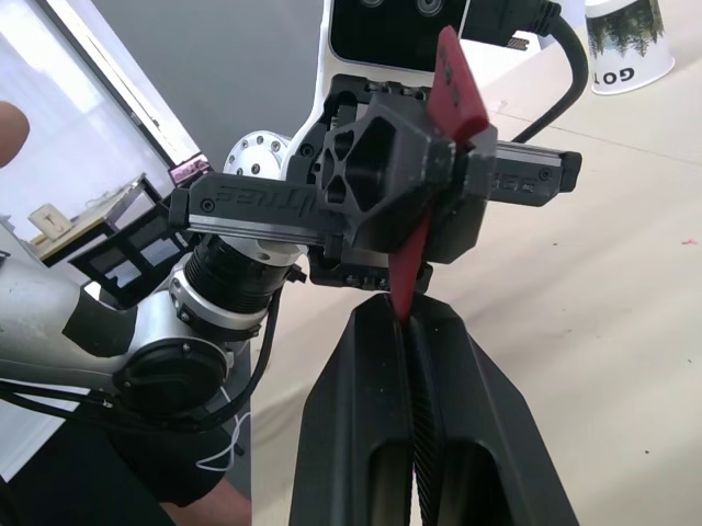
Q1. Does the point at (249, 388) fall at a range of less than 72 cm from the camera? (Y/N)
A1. Y

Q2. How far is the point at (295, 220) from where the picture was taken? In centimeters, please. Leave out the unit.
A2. 12.4

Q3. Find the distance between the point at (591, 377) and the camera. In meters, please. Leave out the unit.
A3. 0.230

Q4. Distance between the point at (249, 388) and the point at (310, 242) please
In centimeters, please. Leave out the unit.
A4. 21.2

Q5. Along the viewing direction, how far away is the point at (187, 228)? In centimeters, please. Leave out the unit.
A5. 12.5

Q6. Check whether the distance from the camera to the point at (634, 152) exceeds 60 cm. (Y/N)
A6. N

